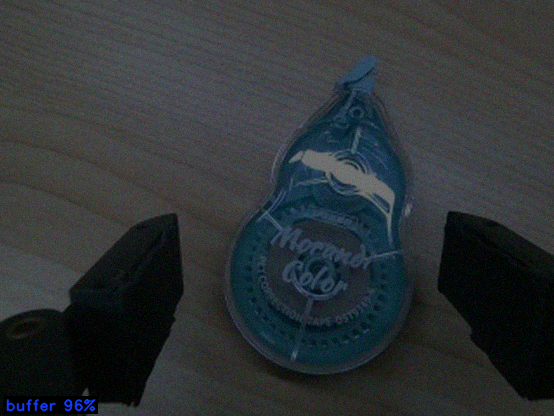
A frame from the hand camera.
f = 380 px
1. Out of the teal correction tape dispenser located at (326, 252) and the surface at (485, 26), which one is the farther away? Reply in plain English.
Out of the teal correction tape dispenser located at (326, 252) and the surface at (485, 26), the one further from the camera is the surface at (485, 26).
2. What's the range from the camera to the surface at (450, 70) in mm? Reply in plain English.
In this image, the depth of the surface at (450, 70) is roughly 131 mm.
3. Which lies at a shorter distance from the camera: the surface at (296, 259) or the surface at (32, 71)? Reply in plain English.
Of the surface at (296, 259) and the surface at (32, 71), the shallower in depth is the surface at (296, 259).
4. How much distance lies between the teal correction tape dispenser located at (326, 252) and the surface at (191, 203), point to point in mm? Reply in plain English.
Between the teal correction tape dispenser located at (326, 252) and the surface at (191, 203), the distance is 48 mm.
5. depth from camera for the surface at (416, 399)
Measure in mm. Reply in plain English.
Seen from the camera, the surface at (416, 399) lies at a depth of 108 mm.
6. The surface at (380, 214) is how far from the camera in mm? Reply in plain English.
From where the picture was taken, the surface at (380, 214) is about 106 mm away.
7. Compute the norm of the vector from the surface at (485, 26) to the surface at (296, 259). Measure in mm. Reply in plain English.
Measured point to point, the surface at (485, 26) and the surface at (296, 259) are 110 mm apart.
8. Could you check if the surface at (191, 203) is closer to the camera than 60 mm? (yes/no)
No.
